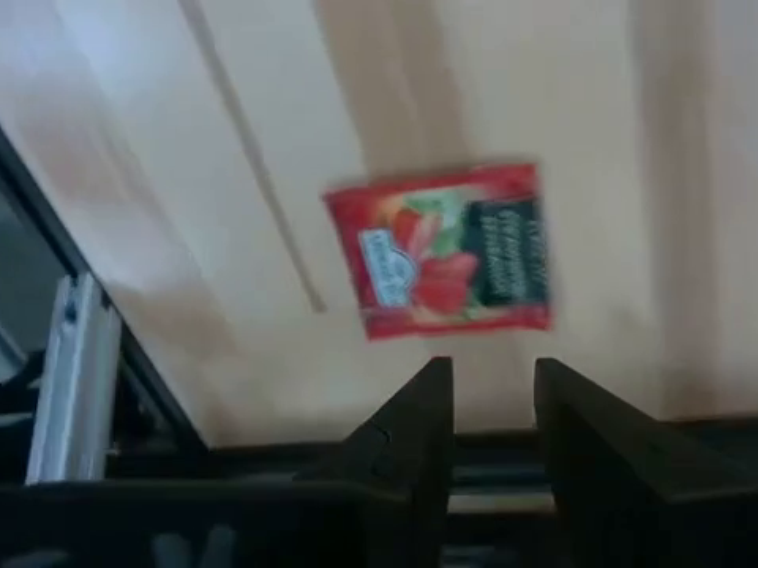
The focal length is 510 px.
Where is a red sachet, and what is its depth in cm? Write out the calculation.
Location: (444, 250)
Opposite edges: (347, 257), (545, 244)
Size in pixels = √((545 − 347)² + (257 − 244)²) = 198 px
Physical size ≈ 7.5 cm
Distance = focal length × physical size ÷ size in pixels = 510 × 7.5 ÷ 198 = 19.3 cm
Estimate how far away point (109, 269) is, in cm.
22.4
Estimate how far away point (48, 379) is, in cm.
21.7
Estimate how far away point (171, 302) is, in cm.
22.8
